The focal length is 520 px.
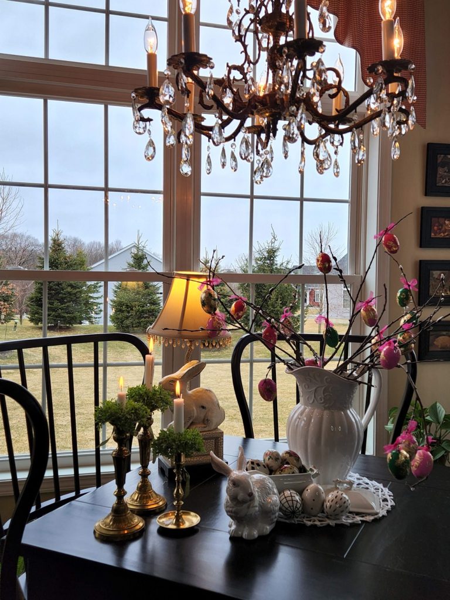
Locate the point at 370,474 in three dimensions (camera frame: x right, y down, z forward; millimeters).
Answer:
(409, 491, 1452)

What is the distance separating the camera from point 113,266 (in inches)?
96.2

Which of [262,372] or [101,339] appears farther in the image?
[262,372]

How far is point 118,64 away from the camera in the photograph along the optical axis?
94.7 inches

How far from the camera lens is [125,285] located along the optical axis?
8.04 ft

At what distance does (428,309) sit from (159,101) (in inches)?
75.0

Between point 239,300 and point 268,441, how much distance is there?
669 millimetres

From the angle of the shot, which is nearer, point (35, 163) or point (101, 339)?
point (101, 339)

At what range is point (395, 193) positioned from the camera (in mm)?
2629

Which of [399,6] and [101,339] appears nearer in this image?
[101,339]

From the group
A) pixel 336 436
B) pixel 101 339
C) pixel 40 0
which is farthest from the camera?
pixel 40 0

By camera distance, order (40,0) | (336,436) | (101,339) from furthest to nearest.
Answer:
(40,0)
(101,339)
(336,436)

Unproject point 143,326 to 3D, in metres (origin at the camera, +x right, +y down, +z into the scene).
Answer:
(-0.39, 0.13, 2.47)

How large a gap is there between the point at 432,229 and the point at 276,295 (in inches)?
34.4

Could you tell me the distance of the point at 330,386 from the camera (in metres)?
1.20

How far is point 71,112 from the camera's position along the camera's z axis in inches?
93.4

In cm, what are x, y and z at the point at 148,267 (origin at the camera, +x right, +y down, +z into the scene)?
(-37, -16, 248)

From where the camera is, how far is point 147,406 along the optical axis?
113 cm

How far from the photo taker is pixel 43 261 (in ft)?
7.74

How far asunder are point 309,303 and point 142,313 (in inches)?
33.7

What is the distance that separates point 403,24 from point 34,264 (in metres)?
2.11

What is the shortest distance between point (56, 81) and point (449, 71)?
197 centimetres

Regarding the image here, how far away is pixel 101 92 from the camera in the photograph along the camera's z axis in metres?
2.37
